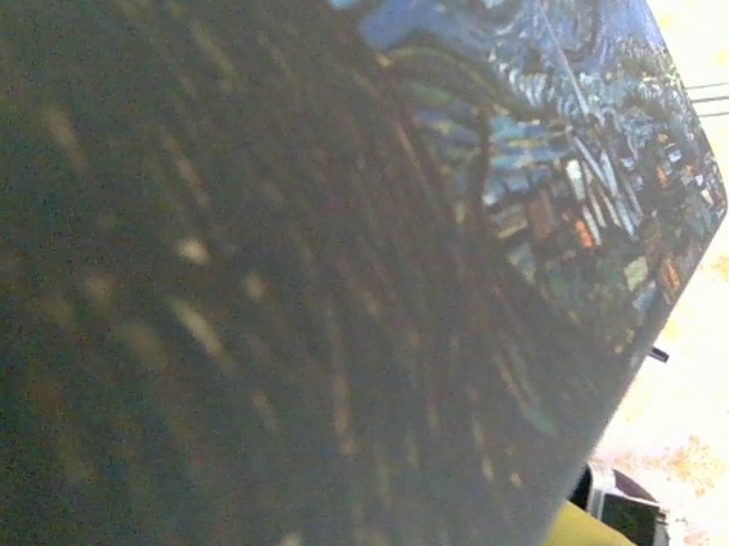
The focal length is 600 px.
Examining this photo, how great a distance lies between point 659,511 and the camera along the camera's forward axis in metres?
0.190

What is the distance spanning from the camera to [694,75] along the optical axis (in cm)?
67.3

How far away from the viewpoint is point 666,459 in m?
0.614

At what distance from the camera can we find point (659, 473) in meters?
0.613

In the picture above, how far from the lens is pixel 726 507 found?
584 millimetres

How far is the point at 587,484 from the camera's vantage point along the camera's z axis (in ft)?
0.607

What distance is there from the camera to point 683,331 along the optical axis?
0.646 m

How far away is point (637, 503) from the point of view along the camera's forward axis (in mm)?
187
